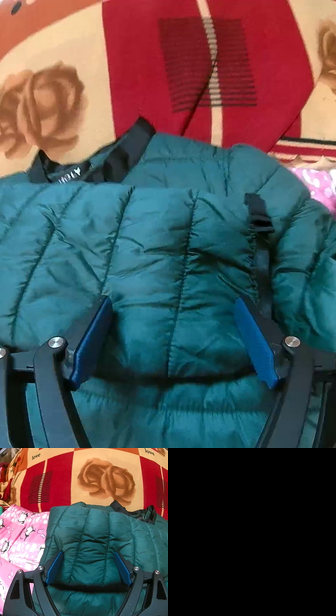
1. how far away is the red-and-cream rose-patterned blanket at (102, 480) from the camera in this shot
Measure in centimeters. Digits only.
21.6
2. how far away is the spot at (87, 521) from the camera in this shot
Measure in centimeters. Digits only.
14.5
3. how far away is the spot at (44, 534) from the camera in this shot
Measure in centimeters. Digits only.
19.4
